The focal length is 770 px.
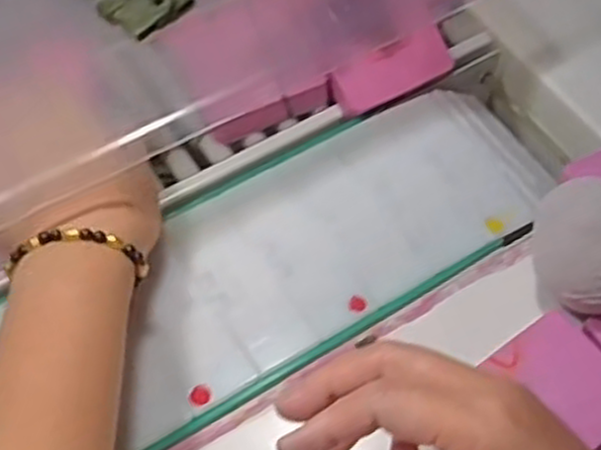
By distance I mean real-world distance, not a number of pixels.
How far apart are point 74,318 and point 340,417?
0.409 feet

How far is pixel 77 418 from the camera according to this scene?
11.90 inches

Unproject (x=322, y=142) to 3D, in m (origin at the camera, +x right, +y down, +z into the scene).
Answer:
(0.015, -0.050, 0.488)

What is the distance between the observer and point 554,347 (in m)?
0.390

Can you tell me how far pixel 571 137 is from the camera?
1.668 ft

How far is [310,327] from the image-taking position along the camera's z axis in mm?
411

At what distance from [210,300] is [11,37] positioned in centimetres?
16.5

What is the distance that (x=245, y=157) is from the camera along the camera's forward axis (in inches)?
19.20

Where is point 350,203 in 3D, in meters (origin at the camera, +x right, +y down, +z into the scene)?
(0.031, -0.012, 0.450)

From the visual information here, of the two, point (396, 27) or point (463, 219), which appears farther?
point (396, 27)

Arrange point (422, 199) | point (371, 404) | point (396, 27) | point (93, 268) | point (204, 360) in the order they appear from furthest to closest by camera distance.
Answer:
point (396, 27) → point (422, 199) → point (204, 360) → point (93, 268) → point (371, 404)

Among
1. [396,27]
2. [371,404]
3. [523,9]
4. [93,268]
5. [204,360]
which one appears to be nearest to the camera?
[371,404]

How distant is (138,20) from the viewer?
388mm

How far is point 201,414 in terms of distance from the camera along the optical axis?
38.7 cm

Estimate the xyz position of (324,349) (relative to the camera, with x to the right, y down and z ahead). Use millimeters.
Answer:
(14, 67, 408)

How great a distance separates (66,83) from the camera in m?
0.425

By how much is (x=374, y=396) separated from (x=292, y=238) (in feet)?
0.591

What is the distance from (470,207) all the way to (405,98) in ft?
0.316

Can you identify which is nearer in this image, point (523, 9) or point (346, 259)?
point (346, 259)

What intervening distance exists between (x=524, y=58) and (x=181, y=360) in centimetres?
31.7

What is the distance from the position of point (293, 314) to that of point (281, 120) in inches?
5.37

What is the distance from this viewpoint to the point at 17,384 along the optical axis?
308 millimetres

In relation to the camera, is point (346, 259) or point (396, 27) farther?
point (396, 27)
